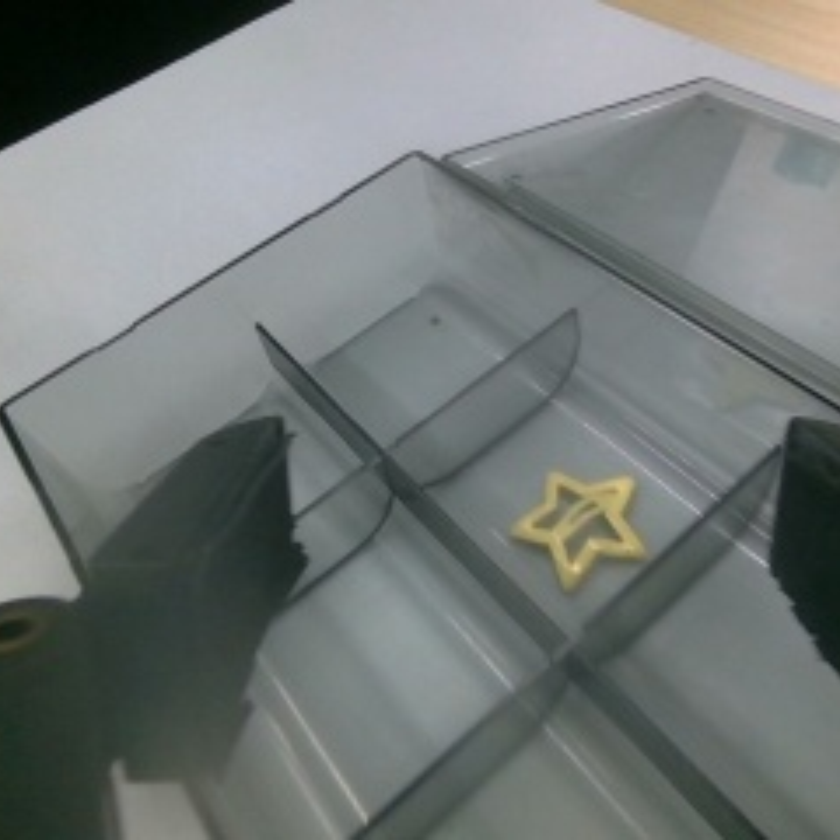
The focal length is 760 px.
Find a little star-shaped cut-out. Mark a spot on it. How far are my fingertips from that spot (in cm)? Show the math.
Where the fingertips would meet: at (524, 463), depth ≈ 11.2 cm
Little star-shaped cut-out: at (554, 523), depth ≈ 17.5 cm
Forward = object depth - fingertip depth = 17.5 - 11.2 = 6.3 cm
Right of the fingertips ≈ 1.2 cm
Down from the fingertips ≈ 1.7 cm
Distance = √(forward² + right² + down²) = √(6.3² + 1.2² + 1.7²) = 6.6 cm
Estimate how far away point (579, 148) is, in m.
0.26
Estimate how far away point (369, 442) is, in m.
0.17
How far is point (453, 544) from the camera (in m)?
0.16
